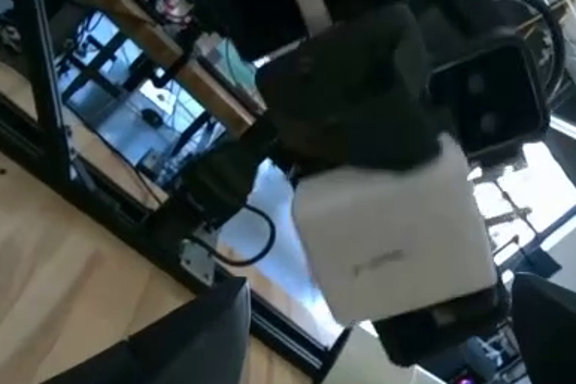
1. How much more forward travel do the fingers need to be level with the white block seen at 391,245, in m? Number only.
0.019
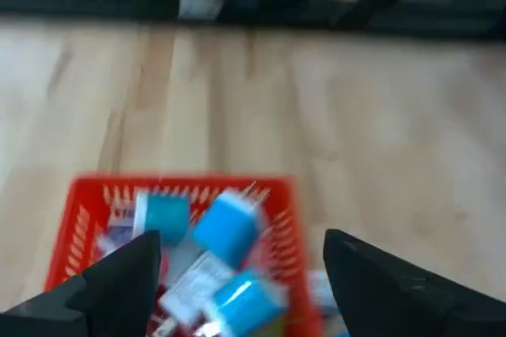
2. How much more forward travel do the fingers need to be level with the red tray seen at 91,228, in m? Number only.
0.104
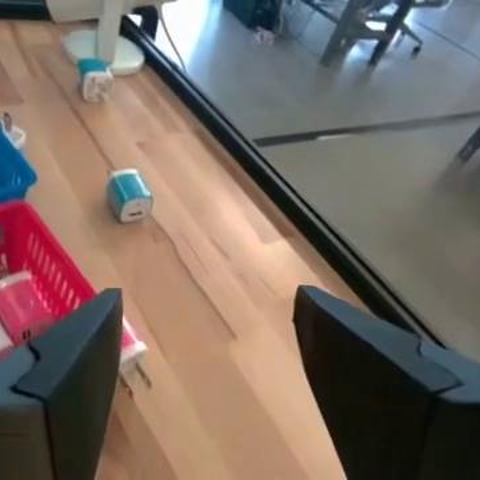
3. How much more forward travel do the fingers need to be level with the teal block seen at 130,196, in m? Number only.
0.242
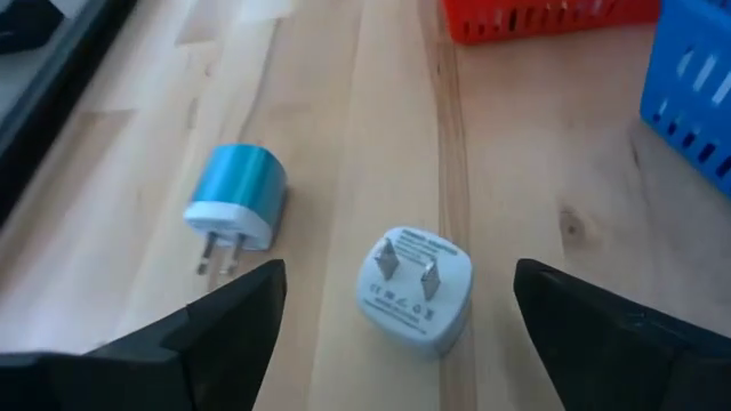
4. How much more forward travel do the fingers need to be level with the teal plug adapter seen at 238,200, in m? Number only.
0.033
